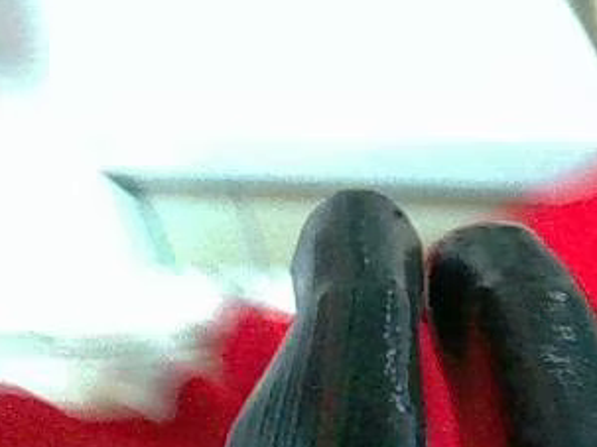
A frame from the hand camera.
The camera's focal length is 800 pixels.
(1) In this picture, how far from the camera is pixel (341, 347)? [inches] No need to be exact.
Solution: 3
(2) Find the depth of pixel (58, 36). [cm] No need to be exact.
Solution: 34
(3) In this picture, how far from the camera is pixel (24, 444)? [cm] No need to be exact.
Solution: 24
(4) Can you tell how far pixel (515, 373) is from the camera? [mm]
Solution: 66
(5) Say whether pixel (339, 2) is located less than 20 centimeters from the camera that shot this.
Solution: no
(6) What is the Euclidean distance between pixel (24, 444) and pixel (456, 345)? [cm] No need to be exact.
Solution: 19
